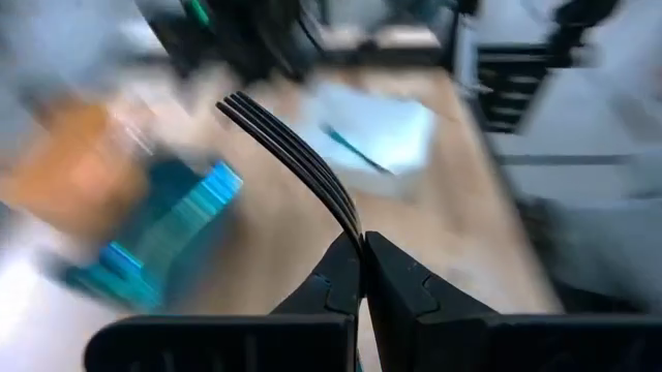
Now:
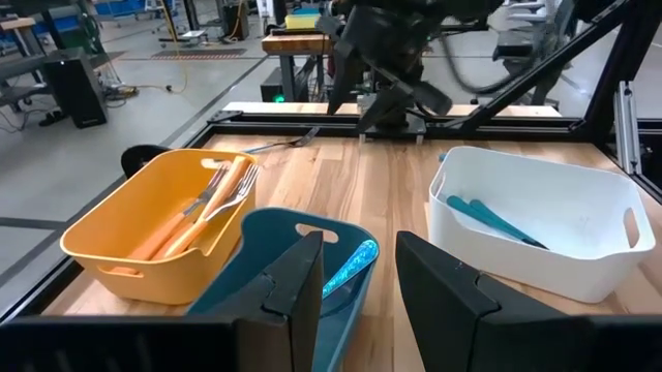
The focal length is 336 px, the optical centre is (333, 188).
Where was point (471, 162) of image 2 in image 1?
[327, 97]
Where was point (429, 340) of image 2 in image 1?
on the gripper
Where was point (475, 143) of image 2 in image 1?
[353, 71]
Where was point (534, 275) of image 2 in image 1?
[353, 183]
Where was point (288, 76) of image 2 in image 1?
out of view
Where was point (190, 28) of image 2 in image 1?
out of view
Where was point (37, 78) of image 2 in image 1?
out of view
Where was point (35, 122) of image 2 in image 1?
out of view
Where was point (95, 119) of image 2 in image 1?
out of view
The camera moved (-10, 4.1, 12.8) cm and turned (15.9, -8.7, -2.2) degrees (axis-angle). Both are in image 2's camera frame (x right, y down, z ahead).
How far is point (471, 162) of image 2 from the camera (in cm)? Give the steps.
Same point in image 1: (327, 97)
Lens distortion: small
Corrected for the turn = (327, 97) rotated by (-15.9, 8.7, 2.2) degrees = (380, 193)
Shift in x = 380 − 471 = -91 px
Pixels from centre = 380 − 333 = 47 px
Depth = (focal length × move right − pixels from centre × move ahead) ÷ shift = (336 × (-10) − 47 × 12.8) ÷ (-91) = (-3360 − 601.6) ÷ (-91) = -3961.6 ÷ (-91) = 43.5 cm
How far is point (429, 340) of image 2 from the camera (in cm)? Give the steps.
Same point in image 1: it moves with the camera, so can't triangulate
Depth by eye ≈ 8.1 cm
